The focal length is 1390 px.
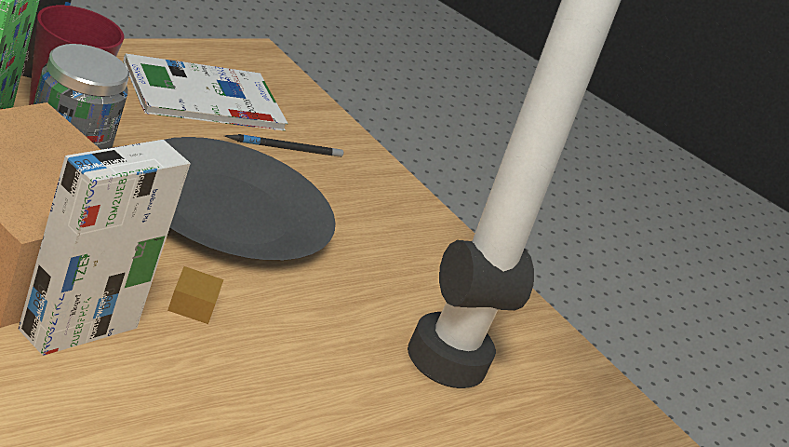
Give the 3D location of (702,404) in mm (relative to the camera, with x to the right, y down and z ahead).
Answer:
(660, 389, 2989)

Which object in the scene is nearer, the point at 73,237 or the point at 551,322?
the point at 73,237

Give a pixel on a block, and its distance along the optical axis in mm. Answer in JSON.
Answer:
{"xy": [195, 294], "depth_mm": 1244}

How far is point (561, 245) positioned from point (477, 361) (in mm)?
2106

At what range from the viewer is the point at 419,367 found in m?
1.30

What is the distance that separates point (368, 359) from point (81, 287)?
0.974 ft

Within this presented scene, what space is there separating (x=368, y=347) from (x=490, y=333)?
0.15 metres

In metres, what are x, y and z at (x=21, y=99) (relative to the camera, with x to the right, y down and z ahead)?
(-0.393, -0.131, 1.470)

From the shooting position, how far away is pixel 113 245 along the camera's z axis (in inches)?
44.13

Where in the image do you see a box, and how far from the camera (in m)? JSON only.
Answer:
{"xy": [101, 244], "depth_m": 1.109}

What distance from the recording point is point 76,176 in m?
1.07

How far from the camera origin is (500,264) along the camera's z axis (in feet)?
4.12

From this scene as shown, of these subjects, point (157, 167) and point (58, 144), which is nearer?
point (157, 167)

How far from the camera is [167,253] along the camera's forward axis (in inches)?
52.17

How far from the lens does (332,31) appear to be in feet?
13.05

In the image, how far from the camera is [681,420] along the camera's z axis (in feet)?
9.54

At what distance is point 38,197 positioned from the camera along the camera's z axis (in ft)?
3.83

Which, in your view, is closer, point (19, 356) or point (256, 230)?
point (19, 356)

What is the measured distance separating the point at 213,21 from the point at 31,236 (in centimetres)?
269.0
